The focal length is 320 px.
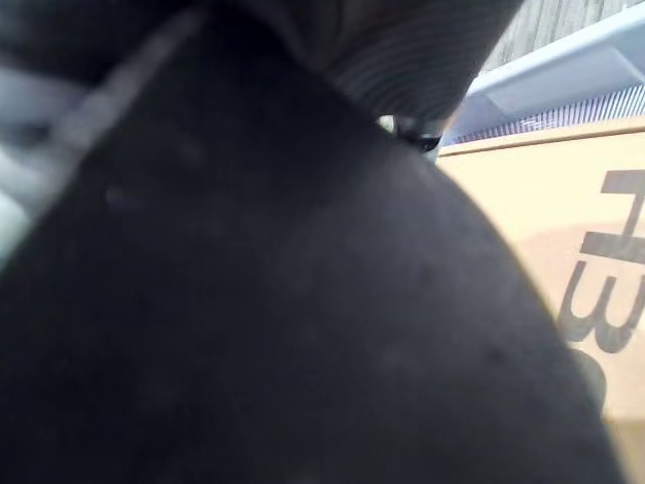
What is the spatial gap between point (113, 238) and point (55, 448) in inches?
0.98

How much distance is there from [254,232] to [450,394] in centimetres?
4.3

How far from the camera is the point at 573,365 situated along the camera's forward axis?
78mm

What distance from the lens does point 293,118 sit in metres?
0.066

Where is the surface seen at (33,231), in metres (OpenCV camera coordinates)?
(-0.030, -0.001, 0.032)

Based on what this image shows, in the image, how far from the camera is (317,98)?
6.9cm

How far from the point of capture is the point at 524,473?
0.061 metres

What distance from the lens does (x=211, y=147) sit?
53 millimetres

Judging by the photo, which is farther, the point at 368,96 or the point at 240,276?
the point at 368,96

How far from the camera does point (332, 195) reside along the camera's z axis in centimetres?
7.0

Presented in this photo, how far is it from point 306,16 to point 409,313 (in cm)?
5.8

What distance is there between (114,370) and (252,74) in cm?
5.2

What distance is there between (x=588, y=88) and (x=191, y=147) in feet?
1.531

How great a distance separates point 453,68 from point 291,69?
4.0 centimetres

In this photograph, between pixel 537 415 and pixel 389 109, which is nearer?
pixel 537 415

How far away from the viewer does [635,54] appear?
0.316 meters

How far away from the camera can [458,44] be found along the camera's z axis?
75mm

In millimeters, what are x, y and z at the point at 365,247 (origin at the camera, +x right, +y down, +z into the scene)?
(9, 1, 68)

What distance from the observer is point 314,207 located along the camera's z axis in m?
0.067

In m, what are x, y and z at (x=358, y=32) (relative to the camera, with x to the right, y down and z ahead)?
(0.007, -0.042, 0.068)
